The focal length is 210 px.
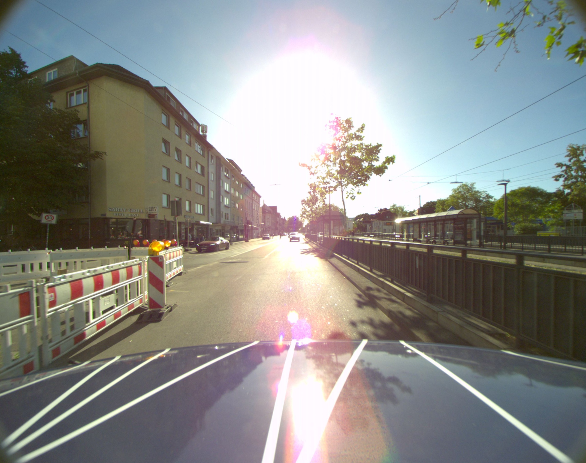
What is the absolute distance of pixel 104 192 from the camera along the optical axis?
16.9 meters

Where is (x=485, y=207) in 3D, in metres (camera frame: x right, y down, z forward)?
(60.42, -7.49, 65.58)

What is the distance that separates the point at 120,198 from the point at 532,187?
2422 inches

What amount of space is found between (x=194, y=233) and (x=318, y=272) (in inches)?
888

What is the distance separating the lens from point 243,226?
45186 millimetres

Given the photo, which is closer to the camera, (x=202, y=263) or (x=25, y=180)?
(x=202, y=263)

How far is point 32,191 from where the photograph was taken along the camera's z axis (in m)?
13.9

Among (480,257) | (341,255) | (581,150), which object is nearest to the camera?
(341,255)

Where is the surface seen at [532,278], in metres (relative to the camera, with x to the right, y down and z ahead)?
(8.26, 1.63, 7.15)

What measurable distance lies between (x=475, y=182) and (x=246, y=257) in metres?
84.0

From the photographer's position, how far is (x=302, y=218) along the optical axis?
43.6 meters

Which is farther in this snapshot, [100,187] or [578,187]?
[578,187]

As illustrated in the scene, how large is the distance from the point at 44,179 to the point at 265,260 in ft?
51.1

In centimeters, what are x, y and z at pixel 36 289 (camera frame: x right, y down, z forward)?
(-849, 192, 700)

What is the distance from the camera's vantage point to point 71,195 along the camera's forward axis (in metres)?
18.6

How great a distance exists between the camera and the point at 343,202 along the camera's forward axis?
11646 millimetres

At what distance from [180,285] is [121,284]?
127 inches

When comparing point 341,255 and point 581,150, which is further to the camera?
point 581,150

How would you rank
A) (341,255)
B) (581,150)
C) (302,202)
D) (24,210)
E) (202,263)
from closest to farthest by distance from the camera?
1. (341,255)
2. (202,263)
3. (24,210)
4. (302,202)
5. (581,150)

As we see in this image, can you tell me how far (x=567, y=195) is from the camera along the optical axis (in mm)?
32990

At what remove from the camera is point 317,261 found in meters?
12.2

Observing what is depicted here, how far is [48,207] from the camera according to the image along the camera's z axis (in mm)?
14079

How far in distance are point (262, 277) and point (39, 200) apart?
17119mm
